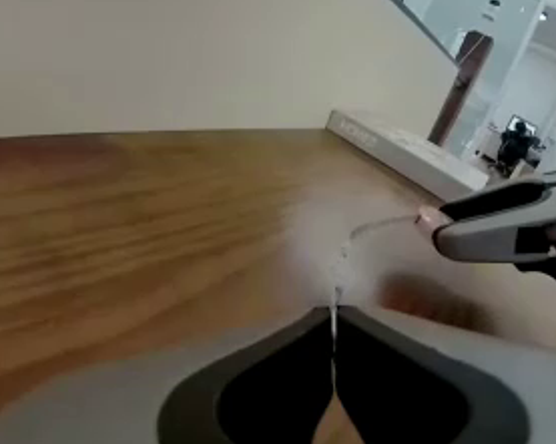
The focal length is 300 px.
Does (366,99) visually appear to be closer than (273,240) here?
No

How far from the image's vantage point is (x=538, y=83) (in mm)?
3105

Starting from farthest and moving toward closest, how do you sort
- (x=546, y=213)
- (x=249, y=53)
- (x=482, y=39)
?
(x=482, y=39), (x=249, y=53), (x=546, y=213)

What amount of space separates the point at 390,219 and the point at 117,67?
29.6cm

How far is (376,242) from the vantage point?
0.260 metres

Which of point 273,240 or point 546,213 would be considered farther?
point 273,240

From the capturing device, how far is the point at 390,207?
32.3 centimetres

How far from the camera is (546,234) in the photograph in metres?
0.147

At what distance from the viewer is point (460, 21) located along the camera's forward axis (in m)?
2.725

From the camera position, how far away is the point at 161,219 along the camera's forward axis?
201 millimetres

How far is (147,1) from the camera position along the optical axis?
20.5 cm

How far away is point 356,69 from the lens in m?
0.457

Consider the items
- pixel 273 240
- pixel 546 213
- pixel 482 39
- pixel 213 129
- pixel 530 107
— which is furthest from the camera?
pixel 530 107

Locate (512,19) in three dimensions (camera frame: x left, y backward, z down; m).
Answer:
(-2.688, -2.328, -2.295)

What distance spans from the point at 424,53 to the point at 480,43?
1083 mm

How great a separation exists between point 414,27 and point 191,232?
0.613m

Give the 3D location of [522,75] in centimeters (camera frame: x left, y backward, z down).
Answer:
(-363.1, -323.3, -209.3)

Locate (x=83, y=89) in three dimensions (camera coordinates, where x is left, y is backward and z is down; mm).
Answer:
(166, -221, -102)

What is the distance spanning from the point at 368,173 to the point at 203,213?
247 millimetres

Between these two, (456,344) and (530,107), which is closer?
(456,344)

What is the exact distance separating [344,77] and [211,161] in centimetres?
30.0

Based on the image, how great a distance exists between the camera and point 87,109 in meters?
0.234
